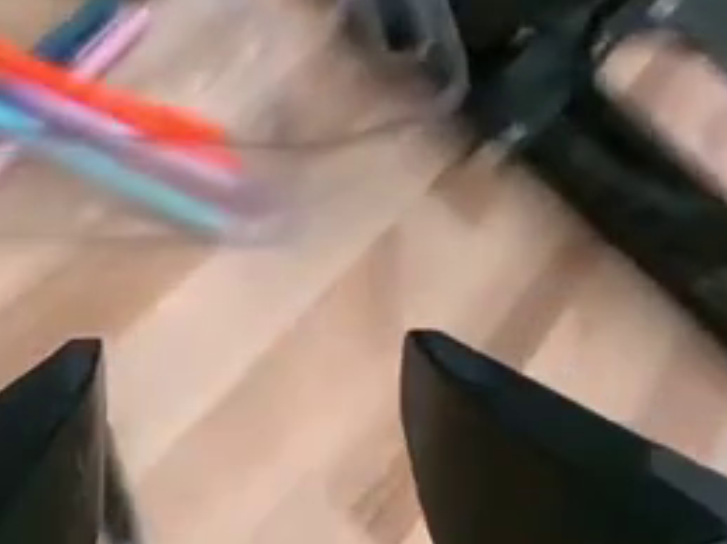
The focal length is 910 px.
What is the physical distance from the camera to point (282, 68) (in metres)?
0.450

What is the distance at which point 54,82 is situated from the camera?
357 millimetres

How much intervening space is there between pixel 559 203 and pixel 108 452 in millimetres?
278

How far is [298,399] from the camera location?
37.1cm

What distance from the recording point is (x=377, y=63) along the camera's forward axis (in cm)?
48.3

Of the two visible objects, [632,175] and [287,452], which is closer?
[287,452]

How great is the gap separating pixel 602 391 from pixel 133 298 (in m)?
0.224

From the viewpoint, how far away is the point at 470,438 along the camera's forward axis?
92mm

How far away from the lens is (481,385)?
93 mm

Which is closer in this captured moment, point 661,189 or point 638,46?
point 661,189

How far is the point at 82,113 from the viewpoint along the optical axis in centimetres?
36.4

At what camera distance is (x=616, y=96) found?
1.714ft

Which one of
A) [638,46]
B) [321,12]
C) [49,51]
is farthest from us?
[638,46]

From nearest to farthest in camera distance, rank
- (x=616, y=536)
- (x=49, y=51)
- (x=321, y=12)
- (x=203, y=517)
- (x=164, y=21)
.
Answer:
1. (x=616, y=536)
2. (x=203, y=517)
3. (x=49, y=51)
4. (x=164, y=21)
5. (x=321, y=12)

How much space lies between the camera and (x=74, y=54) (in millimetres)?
390

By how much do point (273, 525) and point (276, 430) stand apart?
37 millimetres

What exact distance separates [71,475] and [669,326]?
17.59 inches

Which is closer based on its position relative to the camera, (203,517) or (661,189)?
(203,517)

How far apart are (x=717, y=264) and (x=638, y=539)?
44.4cm

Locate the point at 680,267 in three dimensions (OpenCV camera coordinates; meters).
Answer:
(0.151, -0.003, 0.489)

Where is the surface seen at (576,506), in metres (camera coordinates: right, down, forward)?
(0.015, 0.018, 0.075)

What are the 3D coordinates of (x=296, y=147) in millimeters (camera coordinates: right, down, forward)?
(-33, -59, 431)

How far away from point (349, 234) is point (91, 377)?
33.3 cm
